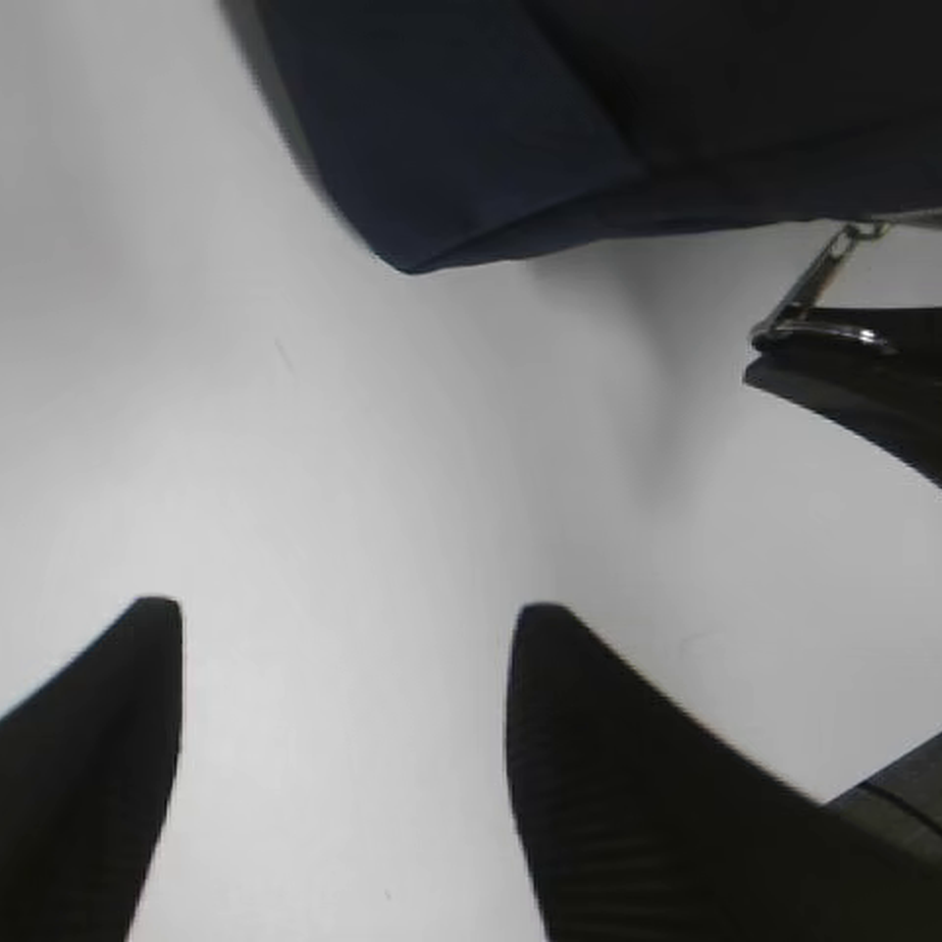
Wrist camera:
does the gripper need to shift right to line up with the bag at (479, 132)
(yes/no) Yes.
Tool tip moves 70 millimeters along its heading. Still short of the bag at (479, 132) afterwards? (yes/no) Yes.
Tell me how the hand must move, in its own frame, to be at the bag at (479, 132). Right by 27 millimeters, up by 60 millimeters, forward by 111 millimeters.
